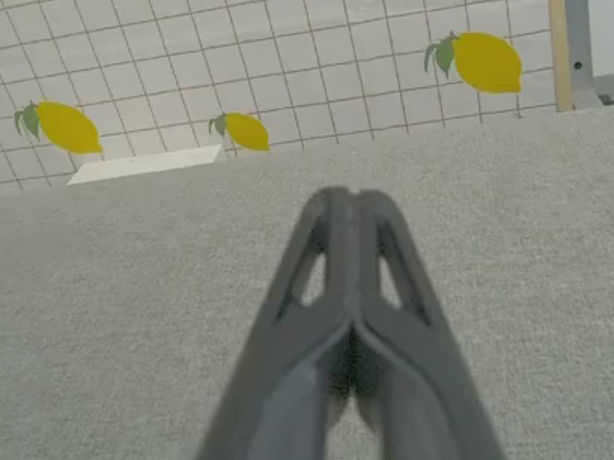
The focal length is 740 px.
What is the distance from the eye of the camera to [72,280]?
378 millimetres

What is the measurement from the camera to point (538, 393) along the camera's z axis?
250 millimetres

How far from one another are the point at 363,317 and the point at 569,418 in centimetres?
17.8

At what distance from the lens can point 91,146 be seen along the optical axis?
1.056 m

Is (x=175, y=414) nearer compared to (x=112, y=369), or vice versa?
(x=175, y=414)

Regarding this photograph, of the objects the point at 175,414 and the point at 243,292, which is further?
the point at 243,292

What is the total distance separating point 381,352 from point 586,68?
40.24 inches

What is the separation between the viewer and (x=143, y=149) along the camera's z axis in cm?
104.6

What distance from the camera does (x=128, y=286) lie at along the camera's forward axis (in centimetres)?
36.0

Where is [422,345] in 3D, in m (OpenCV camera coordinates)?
(0.013, 0.012, 0.083)

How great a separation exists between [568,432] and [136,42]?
0.840 metres

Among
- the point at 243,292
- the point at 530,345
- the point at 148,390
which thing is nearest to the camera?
the point at 530,345

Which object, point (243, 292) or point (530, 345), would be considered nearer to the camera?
point (530, 345)

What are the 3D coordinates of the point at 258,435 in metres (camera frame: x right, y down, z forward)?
(-0.004, 0.019, 0.071)

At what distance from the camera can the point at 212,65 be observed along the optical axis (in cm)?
95.8

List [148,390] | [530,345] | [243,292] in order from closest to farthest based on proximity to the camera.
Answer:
[530,345]
[148,390]
[243,292]

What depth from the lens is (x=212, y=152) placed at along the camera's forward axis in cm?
101.1

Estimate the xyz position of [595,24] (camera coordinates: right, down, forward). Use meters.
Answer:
(0.414, -0.293, 1.030)

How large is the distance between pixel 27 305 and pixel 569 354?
24.9 centimetres

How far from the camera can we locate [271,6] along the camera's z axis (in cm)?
90.1

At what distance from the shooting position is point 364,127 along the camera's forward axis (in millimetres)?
965

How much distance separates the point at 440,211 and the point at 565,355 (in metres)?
0.111

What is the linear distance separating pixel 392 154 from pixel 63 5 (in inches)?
26.66
